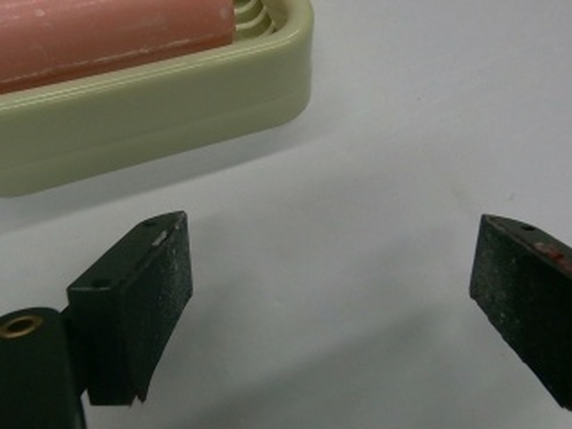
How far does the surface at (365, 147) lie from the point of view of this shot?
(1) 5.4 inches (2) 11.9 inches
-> 1
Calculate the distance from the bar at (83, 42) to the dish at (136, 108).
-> 0.8 inches
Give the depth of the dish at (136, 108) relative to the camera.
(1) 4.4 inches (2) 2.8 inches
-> 1
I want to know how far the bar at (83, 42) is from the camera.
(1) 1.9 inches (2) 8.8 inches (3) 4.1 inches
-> 3
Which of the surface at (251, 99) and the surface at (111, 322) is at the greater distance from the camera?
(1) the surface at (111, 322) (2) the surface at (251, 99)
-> 2
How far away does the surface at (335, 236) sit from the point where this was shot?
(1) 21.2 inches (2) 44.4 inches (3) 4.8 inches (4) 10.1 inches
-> 3
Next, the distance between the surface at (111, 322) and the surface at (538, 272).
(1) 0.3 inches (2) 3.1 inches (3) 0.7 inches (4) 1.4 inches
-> 2
